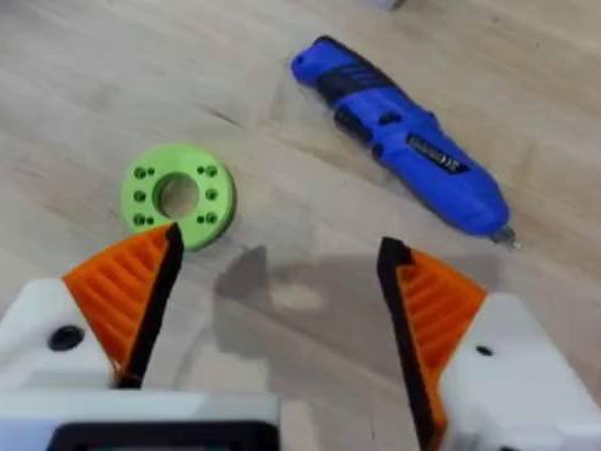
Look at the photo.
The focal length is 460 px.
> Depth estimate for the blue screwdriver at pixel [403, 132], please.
0.338 meters, roughly.
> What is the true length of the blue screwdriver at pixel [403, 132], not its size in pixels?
Roughly 0.220 meters at its longest.
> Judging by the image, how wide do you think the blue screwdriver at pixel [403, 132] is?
0.052 meters or so.
